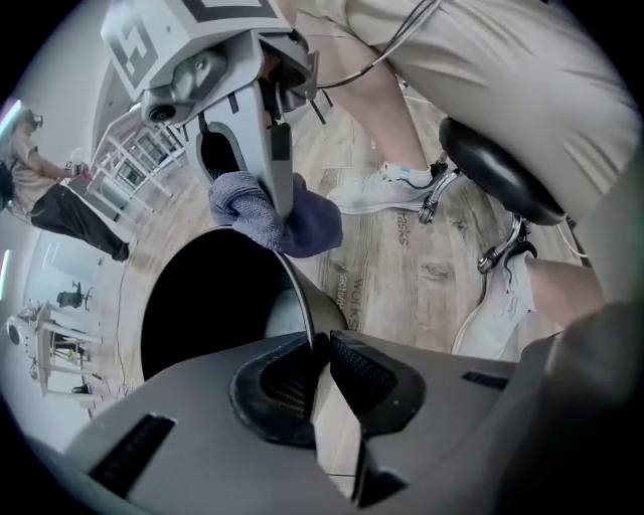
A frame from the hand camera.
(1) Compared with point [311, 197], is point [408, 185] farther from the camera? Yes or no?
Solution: yes
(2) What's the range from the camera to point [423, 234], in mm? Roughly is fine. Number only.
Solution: 342
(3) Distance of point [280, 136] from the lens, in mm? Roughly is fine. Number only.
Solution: 78
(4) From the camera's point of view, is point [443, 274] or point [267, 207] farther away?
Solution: point [443, 274]
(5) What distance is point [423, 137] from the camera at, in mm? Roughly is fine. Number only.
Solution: 529
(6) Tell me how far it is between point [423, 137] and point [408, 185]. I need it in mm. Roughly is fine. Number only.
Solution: 529
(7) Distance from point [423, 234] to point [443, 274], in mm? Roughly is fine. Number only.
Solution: 109
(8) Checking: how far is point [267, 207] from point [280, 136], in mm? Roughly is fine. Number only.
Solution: 47
